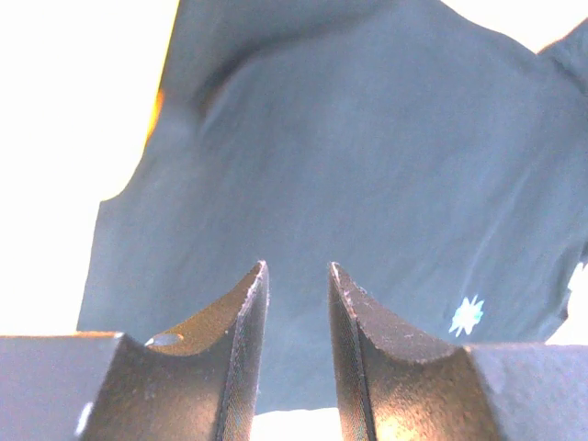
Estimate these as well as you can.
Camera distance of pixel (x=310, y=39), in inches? 12.5 inches
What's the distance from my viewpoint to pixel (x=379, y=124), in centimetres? 36.7 centimetres
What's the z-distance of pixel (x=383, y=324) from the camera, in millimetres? 85 millimetres
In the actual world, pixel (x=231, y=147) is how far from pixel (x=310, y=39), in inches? 4.7 inches
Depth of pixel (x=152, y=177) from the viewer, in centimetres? 30.6 centimetres
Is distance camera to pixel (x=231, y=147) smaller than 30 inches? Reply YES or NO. YES
